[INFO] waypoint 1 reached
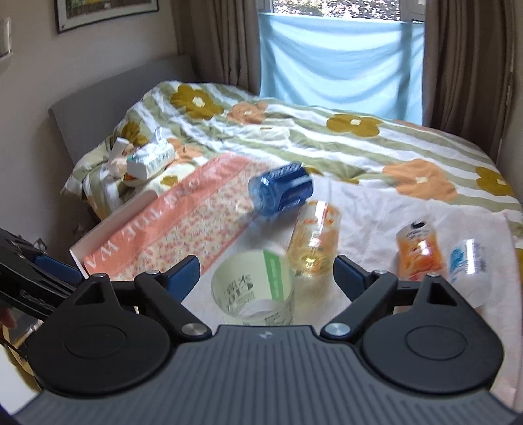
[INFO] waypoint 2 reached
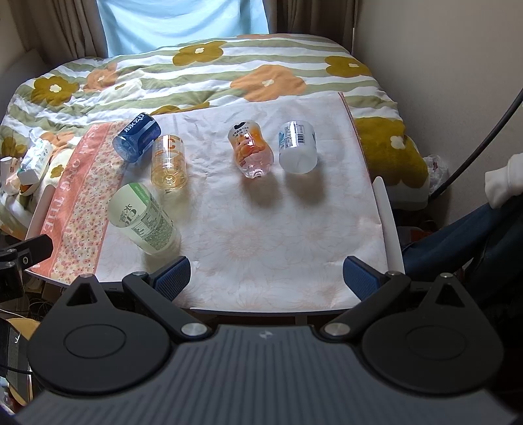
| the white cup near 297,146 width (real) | 5.7 cm |
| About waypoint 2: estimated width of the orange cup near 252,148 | 5.3 cm |
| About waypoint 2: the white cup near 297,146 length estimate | 8.9 cm |
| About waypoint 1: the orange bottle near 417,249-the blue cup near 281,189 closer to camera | the orange bottle |
